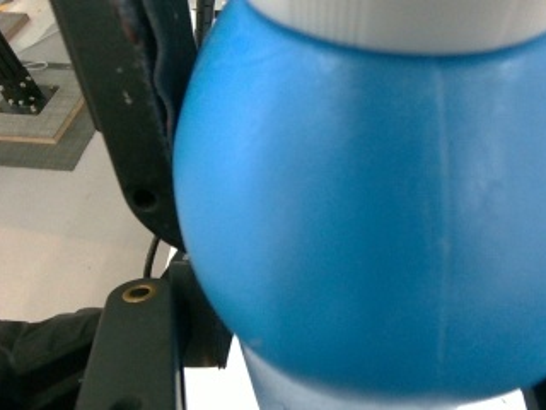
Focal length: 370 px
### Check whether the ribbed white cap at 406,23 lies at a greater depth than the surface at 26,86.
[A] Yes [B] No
B

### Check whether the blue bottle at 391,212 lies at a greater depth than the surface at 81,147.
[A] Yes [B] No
B

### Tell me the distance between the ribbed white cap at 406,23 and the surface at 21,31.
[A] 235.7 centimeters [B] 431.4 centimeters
A

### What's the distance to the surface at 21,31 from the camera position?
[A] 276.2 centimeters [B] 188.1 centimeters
B

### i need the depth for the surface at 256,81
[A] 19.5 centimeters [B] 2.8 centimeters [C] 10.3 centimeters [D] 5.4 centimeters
D

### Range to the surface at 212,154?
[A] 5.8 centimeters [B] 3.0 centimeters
A

